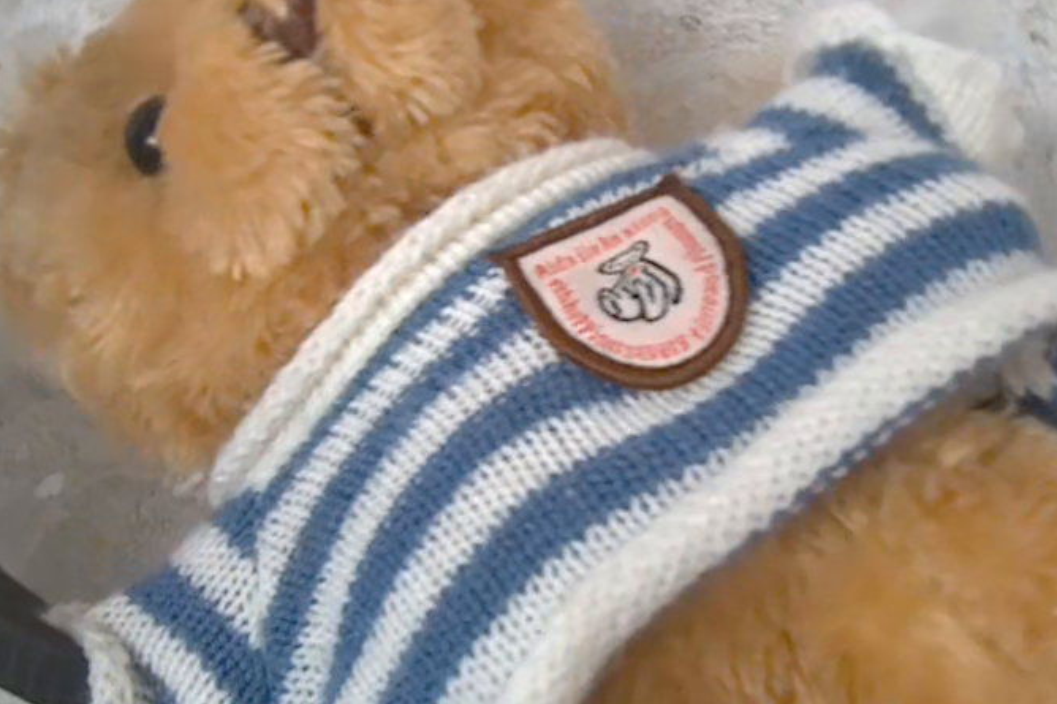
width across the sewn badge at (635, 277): 3.0 cm
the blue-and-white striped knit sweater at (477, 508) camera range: 14.4 cm
